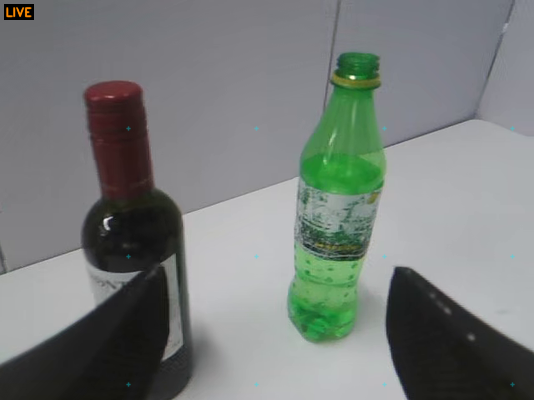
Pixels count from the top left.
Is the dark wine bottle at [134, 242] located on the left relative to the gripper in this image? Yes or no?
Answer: Yes
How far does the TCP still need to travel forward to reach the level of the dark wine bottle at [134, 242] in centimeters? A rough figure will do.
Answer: 9
